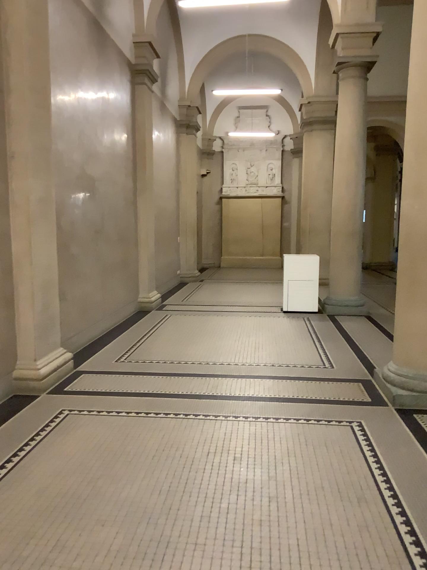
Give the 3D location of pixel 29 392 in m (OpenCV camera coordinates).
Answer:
(-1.68, 0.98, 4.26)

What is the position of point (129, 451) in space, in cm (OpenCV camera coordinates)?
(-57, 112, 314)

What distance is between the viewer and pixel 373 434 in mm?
3389

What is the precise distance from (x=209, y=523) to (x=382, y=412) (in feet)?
6.47

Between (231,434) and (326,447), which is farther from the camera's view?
(231,434)

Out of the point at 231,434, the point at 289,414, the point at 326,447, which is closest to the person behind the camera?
the point at 326,447

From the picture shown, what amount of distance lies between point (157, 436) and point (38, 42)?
360cm

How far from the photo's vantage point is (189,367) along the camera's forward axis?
4.90m

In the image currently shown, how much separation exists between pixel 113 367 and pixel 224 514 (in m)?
2.71

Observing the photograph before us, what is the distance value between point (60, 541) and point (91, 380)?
2.35 metres

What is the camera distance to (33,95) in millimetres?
4250

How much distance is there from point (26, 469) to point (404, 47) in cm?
440

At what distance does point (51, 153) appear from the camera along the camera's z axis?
4.52m

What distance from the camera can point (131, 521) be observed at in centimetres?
241

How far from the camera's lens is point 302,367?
4.86 m

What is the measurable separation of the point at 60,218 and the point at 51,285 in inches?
27.3

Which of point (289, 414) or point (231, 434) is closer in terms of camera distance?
point (231, 434)

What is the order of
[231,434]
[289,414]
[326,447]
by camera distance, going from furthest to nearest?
[289,414] > [231,434] > [326,447]

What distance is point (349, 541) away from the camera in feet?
7.45

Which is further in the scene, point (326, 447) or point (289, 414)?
point (289, 414)

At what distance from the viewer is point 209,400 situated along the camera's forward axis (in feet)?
13.3

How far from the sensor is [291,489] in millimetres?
2697

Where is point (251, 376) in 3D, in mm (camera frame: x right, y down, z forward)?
(365, 919, 4664)
